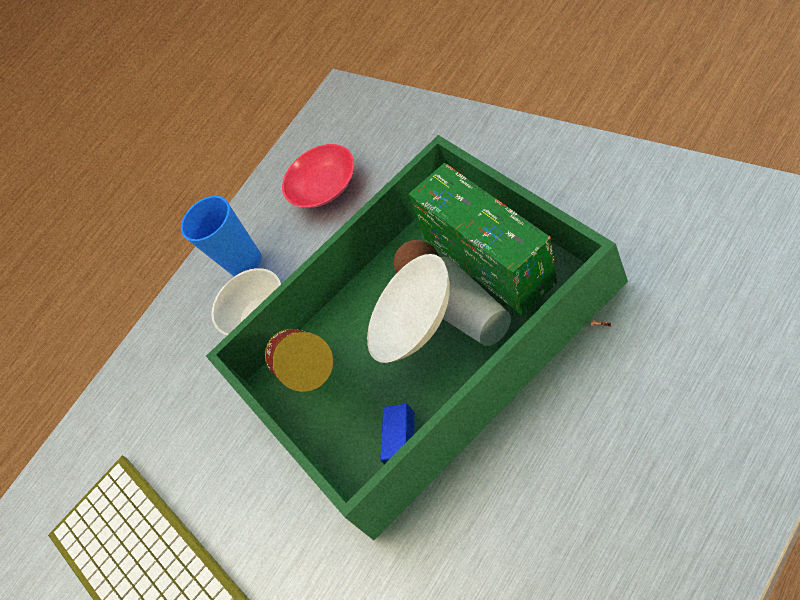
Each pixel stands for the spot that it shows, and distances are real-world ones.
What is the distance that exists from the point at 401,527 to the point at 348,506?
80 mm

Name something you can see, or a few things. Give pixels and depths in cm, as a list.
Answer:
- cup (225, 240): 117.1 cm

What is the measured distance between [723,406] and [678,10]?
1.518 m

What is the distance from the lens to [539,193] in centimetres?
112.2

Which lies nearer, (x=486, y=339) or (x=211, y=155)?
(x=486, y=339)

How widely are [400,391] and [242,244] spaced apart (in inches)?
12.58

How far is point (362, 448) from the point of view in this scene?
1.019m

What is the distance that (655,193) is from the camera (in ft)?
3.465

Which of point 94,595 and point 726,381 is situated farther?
point 94,595

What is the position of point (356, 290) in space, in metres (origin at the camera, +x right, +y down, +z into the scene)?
(-0.056, -0.012, 1.147)

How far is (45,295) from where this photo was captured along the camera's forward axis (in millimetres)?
2469

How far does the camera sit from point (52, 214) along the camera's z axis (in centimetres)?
265.7

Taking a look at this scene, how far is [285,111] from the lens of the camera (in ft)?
8.198

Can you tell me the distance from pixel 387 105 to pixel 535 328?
1.705 ft

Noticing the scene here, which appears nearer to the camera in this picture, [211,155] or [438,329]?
[438,329]

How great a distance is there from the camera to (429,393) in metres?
1.024

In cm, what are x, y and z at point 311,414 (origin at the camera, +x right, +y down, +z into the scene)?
(-10.6, 13.7, 107.1)

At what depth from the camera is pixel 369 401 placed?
3.442 ft
